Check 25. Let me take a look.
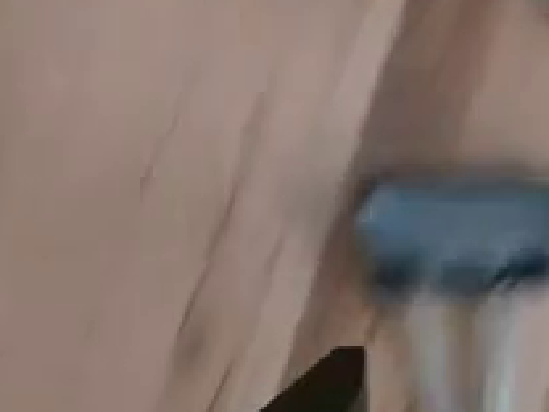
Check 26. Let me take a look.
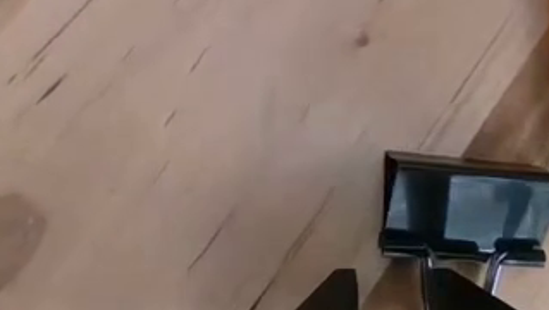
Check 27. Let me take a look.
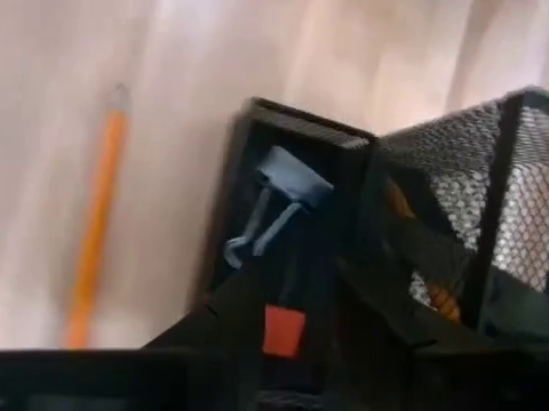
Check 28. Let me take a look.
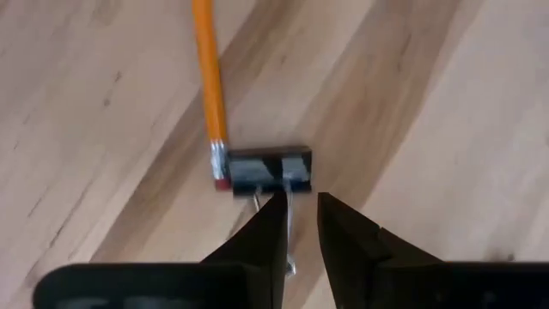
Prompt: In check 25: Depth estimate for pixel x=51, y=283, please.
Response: Around 14.4 centimeters

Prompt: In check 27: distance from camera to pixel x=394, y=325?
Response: Around 6.5 centimeters

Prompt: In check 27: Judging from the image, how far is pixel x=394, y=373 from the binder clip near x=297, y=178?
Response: Around 11.0 centimeters

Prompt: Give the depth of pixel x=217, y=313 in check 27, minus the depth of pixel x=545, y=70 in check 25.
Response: -7.6 centimeters

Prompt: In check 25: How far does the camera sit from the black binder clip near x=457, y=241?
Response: Around 13.7 centimeters

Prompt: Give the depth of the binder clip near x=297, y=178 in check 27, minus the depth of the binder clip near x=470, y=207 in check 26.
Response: 6.6 centimeters

